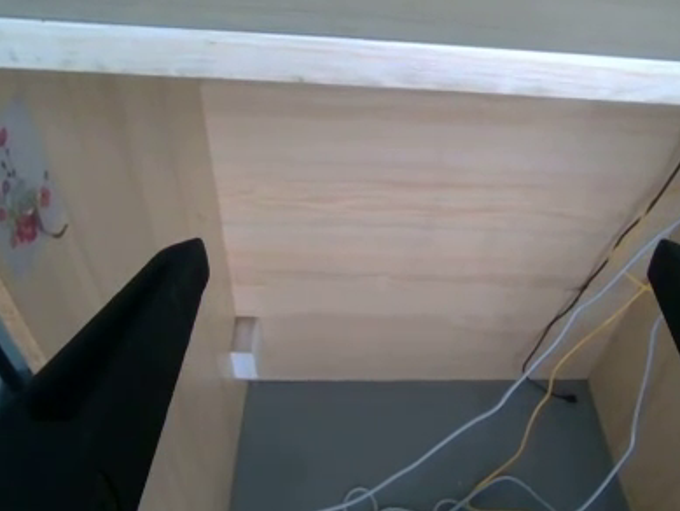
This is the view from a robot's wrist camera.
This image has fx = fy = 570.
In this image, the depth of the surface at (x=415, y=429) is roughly 1111 mm.
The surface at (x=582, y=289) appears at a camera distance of 1021 mm.
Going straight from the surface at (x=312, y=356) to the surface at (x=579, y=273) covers 522 mm.
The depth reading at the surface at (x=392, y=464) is 1067 mm.
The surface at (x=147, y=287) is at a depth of 106 mm.
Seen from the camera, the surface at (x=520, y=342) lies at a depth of 1124 mm.
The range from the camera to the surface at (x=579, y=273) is 993 mm.
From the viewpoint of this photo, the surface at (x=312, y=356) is 1134 mm away.
